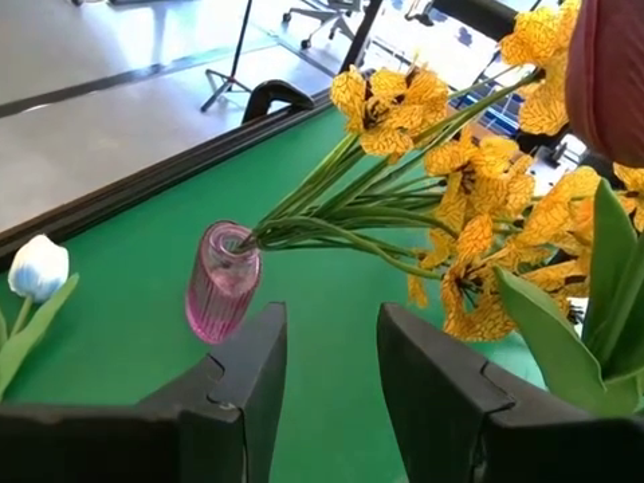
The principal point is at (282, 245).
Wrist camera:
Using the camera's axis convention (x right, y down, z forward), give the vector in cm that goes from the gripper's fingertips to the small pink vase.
(-4.8, -0.3, 18.3)
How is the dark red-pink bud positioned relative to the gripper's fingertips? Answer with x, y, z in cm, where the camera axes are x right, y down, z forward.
(6.3, -5.9, -2.1)
